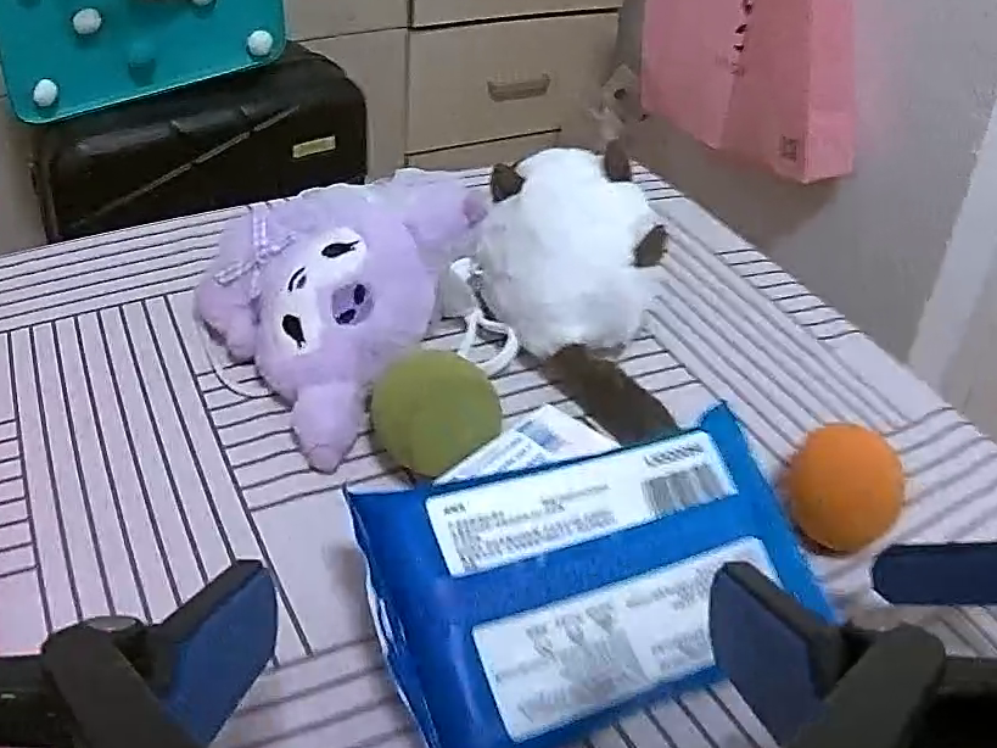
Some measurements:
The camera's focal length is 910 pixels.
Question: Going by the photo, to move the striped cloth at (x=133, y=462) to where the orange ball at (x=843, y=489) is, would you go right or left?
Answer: right

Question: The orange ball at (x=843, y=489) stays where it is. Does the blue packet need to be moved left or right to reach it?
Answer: right

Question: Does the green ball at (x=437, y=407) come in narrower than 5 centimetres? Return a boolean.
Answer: true

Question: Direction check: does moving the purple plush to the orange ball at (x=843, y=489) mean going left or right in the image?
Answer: right

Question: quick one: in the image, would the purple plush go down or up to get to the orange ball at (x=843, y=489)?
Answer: down

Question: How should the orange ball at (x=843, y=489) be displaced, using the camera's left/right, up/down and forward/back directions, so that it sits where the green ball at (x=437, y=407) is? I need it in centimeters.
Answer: 13.0 centimetres left, then 2.7 centimetres up, then 1.3 centimetres forward

